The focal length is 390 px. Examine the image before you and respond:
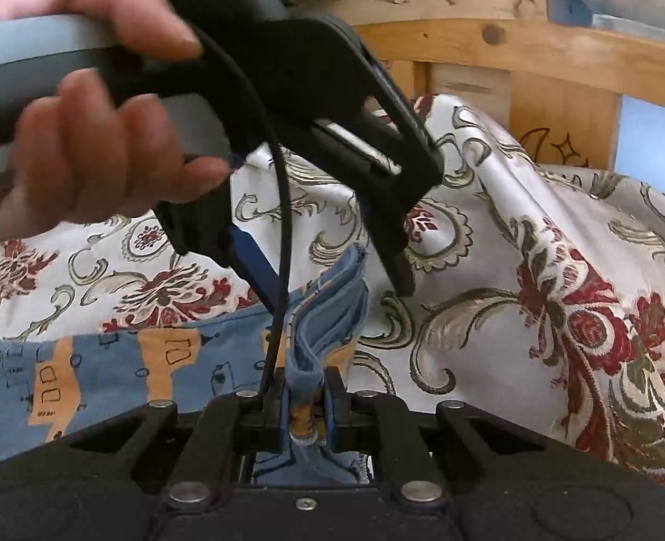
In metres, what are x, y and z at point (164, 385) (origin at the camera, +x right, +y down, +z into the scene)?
(-0.098, 0.067, 0.209)

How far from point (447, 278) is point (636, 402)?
123mm

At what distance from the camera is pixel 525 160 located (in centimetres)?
21.4

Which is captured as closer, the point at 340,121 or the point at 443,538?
the point at 443,538

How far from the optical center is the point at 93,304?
29.5 cm

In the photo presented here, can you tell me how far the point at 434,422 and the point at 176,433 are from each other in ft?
0.20

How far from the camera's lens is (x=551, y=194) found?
7.78 inches

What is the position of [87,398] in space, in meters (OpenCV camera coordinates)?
(-0.152, 0.080, 0.203)

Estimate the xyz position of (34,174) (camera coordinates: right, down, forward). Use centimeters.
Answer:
(-8.1, -2.7, 8.3)

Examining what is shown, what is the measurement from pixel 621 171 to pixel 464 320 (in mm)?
240

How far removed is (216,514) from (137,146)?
0.323 ft

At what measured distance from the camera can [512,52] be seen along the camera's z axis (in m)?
0.32

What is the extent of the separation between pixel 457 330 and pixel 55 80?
0.685 ft

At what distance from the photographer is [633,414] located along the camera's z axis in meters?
0.10

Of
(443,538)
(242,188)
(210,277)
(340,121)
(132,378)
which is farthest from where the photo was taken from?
(242,188)

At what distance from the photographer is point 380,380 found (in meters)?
0.21

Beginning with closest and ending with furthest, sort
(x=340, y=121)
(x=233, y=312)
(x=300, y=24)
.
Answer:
(x=300, y=24) → (x=340, y=121) → (x=233, y=312)

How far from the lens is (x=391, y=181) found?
0.15 meters

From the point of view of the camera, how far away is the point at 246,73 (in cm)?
12.9

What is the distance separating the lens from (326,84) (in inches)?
4.93

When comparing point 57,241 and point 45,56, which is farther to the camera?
point 57,241

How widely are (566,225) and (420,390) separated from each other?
0.384ft
